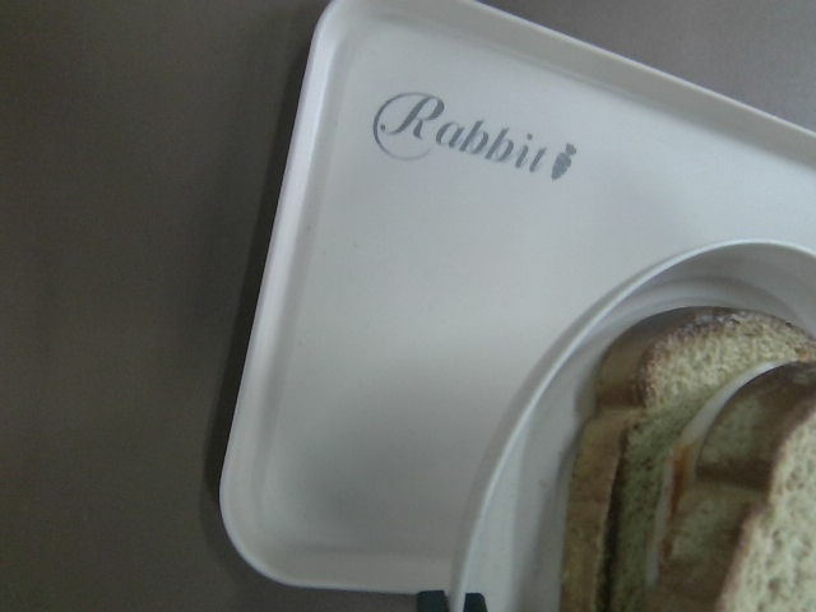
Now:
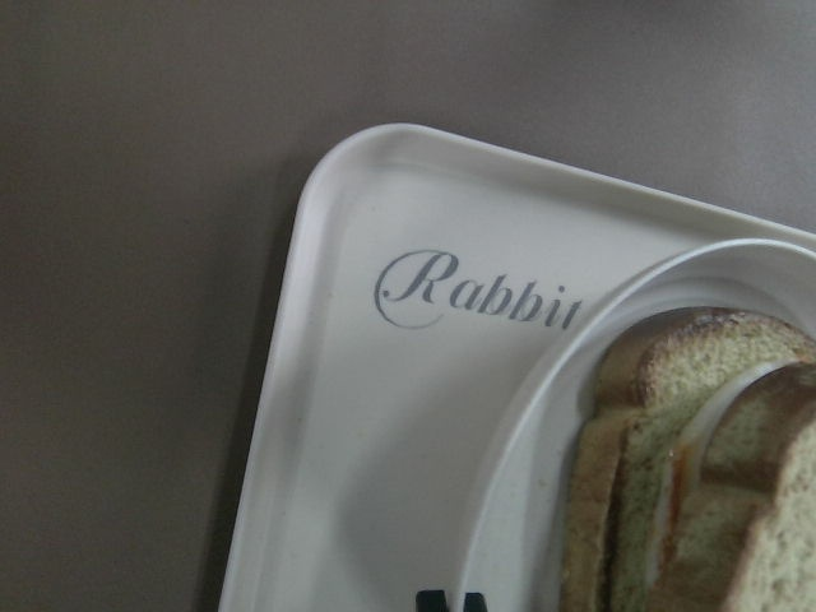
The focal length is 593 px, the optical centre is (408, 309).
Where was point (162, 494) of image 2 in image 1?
[193, 280]
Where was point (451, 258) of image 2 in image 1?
[438, 101]
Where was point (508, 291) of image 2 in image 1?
[485, 134]
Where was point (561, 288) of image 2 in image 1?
[529, 136]
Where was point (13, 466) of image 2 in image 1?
[66, 246]
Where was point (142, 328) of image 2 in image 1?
[176, 138]
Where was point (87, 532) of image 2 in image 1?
[129, 307]
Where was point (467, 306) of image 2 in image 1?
[450, 144]
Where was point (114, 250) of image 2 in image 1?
[153, 70]
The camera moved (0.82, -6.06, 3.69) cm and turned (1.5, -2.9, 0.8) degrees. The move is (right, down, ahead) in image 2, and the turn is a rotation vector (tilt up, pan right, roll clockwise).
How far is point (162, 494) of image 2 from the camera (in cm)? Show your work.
In image 1: (193, 280)
Lens distortion: small
With the camera's turn undone = (193, 280) rotated by (-1.5, 2.9, -0.8) degrees = (226, 299)
Parallax in y = 299 - 494 = -195 px
Pixels from centre = 299 - 309 = -10 px
Depth = (focal length · move down - pixels from centre · move ahead) / parallax = (593 · (-6.06) - (-10) · 3.69) / (-195) = (-3593.58 - (-36.9)) / (-195) = -3556.68 / (-195) = 18.2 cm
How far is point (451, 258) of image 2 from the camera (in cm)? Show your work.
In image 1: (438, 101)
Lens distortion: small
With the camera's turn undone = (438, 101) rotated by (-1.5, 2.9, -0.8) degrees = (465, 117)
Parallax in y = 117 - 258 = -141 px
Pixels from centre = 117 - 309 = -192 px
Depth = (focal length · move down - pixels from centre · move ahead) / parallax = (593 · (-6.06) - (-192) · 3.69) / (-141) = (-3593.58 - (-708.48)) / (-141) = -2885.1 / (-141) = 20.5 cm
